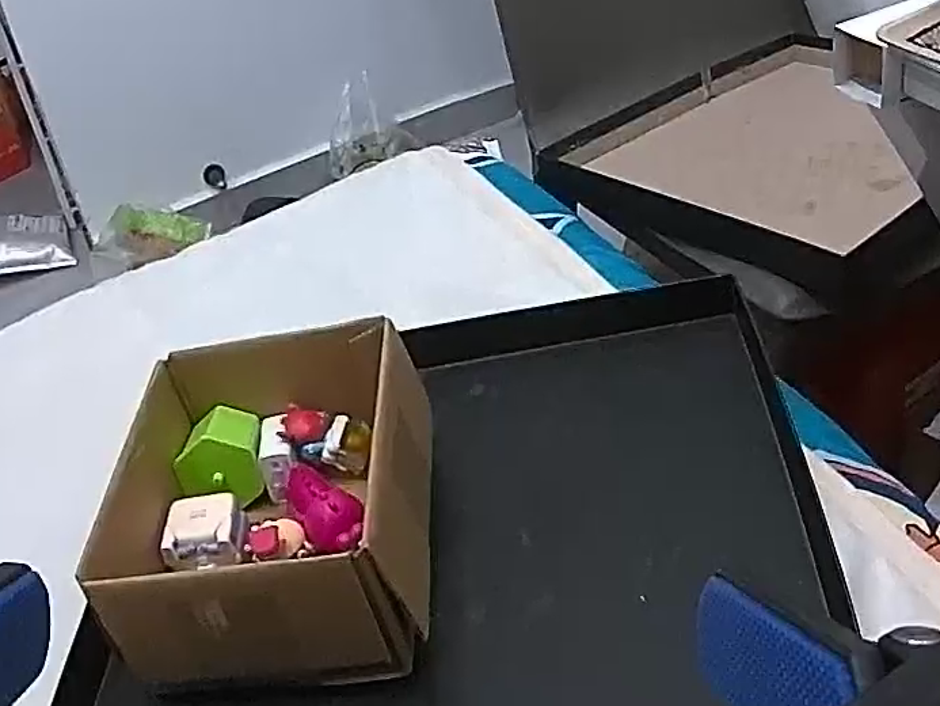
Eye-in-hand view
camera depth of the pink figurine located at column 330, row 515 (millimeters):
580
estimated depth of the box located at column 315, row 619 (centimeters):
47.8
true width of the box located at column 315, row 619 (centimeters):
18.4
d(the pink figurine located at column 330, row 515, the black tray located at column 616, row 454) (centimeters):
18.2
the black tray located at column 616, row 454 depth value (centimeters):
61.5
